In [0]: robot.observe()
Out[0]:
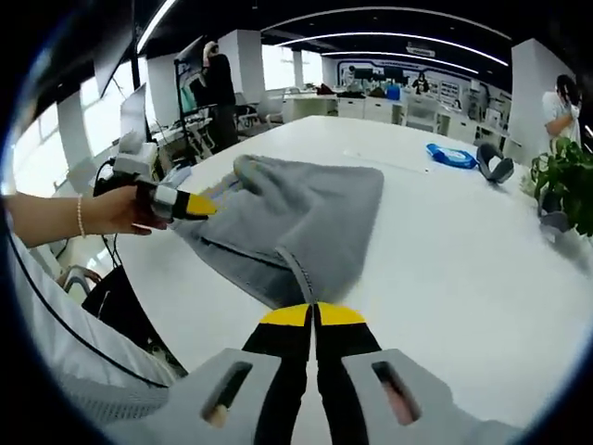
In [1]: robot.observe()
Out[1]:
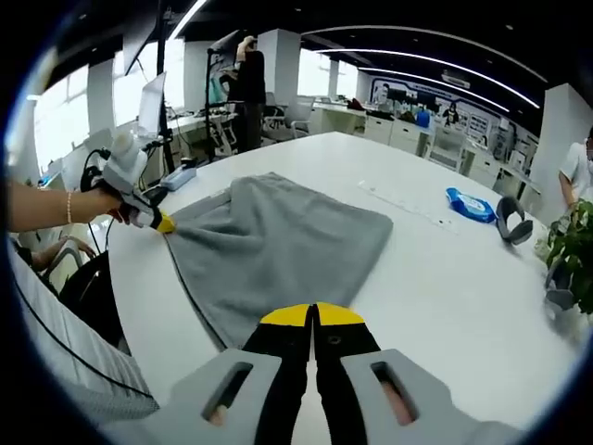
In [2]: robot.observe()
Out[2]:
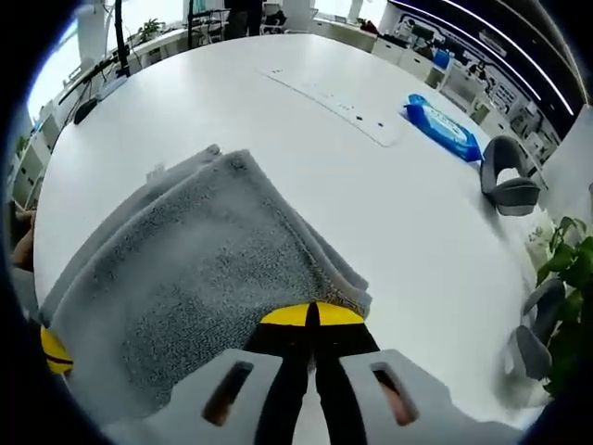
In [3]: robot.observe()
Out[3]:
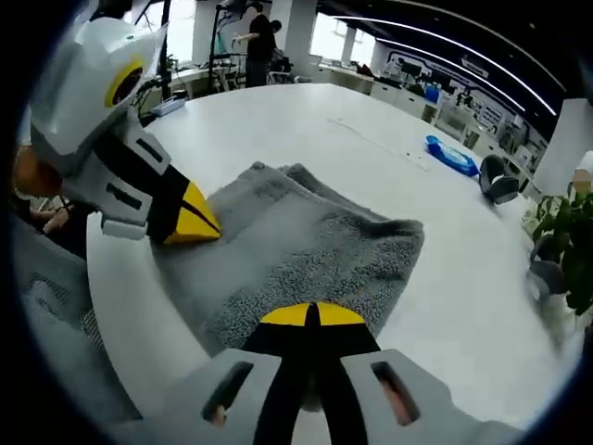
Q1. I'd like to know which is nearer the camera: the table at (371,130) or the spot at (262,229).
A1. the spot at (262,229)

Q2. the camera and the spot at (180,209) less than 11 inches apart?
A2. yes

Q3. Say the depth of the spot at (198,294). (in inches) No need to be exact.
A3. 5 inches

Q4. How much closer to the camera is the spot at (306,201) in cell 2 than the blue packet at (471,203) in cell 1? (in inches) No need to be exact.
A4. 11 inches

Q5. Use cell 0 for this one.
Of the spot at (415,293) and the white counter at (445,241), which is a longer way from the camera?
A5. the white counter at (445,241)

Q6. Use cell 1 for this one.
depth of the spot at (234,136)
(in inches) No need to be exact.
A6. 84 inches

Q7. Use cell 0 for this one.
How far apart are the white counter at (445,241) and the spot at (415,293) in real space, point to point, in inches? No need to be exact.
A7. 5 inches

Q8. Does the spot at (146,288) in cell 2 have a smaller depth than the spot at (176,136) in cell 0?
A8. yes

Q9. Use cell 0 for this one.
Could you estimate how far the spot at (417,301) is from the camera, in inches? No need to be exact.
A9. 7 inches

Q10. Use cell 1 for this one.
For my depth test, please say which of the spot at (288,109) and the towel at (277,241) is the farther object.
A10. the spot at (288,109)

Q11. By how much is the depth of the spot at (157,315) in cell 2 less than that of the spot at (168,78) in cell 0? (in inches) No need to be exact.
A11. 97 inches

